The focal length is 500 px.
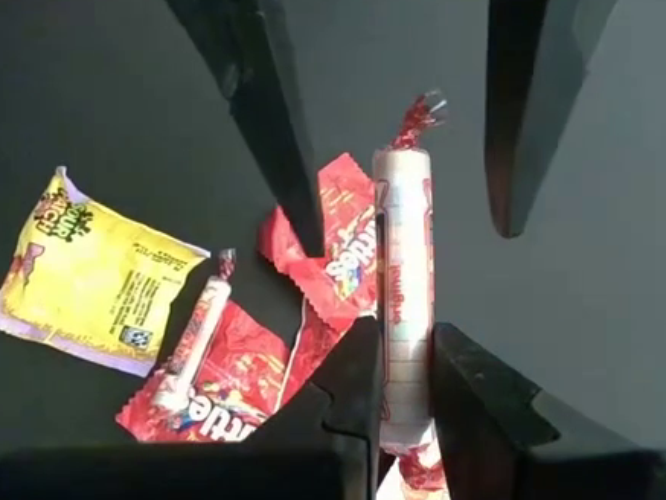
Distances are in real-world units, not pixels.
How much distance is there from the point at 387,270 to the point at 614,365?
0.900ft

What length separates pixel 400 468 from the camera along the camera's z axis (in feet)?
0.76

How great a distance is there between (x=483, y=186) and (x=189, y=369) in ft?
0.67

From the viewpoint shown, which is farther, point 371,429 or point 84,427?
point 84,427

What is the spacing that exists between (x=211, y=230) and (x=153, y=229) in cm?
2.8

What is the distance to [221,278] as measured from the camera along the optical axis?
244 mm

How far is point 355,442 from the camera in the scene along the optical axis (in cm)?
5.8

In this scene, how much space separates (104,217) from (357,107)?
0.501ft

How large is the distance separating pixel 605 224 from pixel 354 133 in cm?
19.0

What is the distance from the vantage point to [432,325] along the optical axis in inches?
4.02

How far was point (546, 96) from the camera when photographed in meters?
0.09

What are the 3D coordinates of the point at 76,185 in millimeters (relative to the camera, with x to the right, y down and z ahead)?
(-120, -30, 241)

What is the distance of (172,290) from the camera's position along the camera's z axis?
229mm

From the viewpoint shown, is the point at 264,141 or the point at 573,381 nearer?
the point at 264,141

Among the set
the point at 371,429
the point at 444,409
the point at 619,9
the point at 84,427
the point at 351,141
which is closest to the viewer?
the point at 371,429

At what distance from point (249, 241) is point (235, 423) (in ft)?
0.29

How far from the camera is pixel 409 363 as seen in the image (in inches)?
3.88

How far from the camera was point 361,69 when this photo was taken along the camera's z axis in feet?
1.00

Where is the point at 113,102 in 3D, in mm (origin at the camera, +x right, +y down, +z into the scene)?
(-110, -74, 256)

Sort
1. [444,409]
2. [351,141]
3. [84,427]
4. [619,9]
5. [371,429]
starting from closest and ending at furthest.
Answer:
1. [371,429]
2. [444,409]
3. [84,427]
4. [351,141]
5. [619,9]

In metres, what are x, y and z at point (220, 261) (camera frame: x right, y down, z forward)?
(-0.055, 0.006, 0.250)

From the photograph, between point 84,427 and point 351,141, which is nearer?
point 84,427

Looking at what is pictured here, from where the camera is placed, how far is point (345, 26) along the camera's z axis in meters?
0.31
